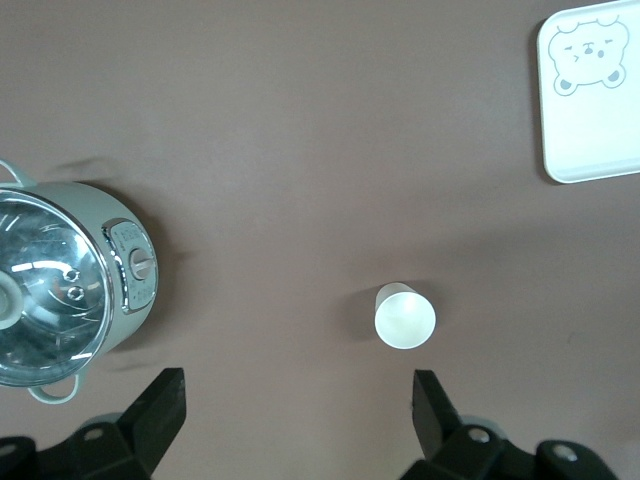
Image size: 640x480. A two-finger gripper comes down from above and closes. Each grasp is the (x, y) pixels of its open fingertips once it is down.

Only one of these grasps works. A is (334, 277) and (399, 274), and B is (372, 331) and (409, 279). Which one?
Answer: B

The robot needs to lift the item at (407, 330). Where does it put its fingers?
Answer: [[370, 326], [432, 298]]

